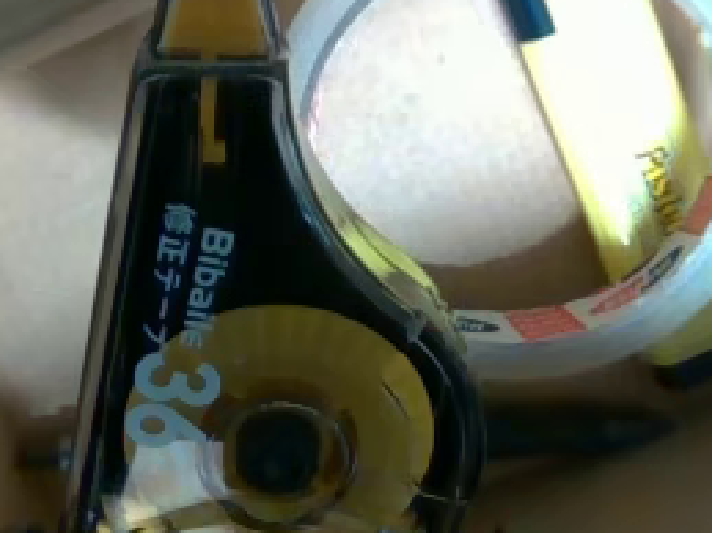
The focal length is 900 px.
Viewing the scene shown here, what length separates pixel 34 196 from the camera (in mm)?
177

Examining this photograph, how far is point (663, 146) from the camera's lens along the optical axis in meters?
0.18

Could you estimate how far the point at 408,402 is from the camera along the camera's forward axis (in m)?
0.08

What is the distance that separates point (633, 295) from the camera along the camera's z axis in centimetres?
18.1

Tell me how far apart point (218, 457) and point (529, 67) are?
121 mm

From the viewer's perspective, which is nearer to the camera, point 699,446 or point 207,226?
point 207,226

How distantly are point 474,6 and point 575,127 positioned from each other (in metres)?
0.03

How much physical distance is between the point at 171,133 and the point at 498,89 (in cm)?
12.1

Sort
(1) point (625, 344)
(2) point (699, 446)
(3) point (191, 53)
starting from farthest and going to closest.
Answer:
(2) point (699, 446) → (1) point (625, 344) → (3) point (191, 53)

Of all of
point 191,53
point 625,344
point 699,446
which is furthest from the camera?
point 699,446

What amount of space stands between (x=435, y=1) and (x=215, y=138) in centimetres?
11.4

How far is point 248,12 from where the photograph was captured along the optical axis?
0.07m

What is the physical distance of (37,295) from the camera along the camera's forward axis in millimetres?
184

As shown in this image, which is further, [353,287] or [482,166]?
[482,166]

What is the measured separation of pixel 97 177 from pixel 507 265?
8.8 centimetres

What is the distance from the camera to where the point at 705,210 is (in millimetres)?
172

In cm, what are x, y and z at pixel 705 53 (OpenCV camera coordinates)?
(6.2, -3.8, 16.8)

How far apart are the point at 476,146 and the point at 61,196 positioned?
0.09 m

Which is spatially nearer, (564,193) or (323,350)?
(323,350)

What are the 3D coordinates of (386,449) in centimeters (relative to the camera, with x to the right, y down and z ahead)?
(0.2, 1.6, 7.9)

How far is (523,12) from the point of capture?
0.549ft

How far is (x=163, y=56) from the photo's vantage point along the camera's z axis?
7.0 centimetres

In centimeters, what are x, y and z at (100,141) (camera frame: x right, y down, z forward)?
(-5.2, -2.5, 17.5)
